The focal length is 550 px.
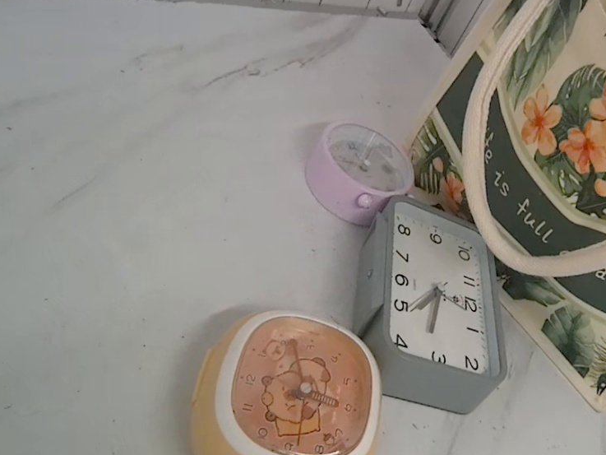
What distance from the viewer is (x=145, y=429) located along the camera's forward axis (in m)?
0.31

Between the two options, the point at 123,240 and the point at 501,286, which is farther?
the point at 501,286

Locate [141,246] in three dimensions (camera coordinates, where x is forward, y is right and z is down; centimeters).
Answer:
(37.8, -9.0, 1.2)

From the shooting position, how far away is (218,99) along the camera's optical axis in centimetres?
49.0

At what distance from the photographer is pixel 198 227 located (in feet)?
1.32

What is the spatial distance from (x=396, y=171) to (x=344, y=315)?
132 millimetres

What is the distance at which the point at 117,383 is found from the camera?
324 millimetres

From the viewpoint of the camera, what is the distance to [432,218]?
17.05 inches

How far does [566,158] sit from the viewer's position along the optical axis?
0.34 m

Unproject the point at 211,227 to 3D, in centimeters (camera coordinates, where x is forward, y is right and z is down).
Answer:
(40.6, -5.4, 0.1)

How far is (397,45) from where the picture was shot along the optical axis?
2.218ft

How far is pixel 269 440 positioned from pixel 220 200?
183 mm

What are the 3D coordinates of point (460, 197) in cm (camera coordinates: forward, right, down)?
(44.7, 13.3, -2.4)

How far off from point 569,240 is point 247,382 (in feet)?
0.75

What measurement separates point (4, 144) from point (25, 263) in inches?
3.23

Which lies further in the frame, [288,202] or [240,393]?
[288,202]

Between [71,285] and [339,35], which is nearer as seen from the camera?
[71,285]

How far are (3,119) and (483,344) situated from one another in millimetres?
330

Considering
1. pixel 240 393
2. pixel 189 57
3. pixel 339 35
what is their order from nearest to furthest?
pixel 240 393
pixel 189 57
pixel 339 35

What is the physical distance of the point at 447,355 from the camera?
35.5cm

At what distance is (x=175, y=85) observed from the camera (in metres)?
0.48

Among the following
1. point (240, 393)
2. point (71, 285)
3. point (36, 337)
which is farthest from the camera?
point (71, 285)

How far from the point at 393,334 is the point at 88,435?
0.547 ft
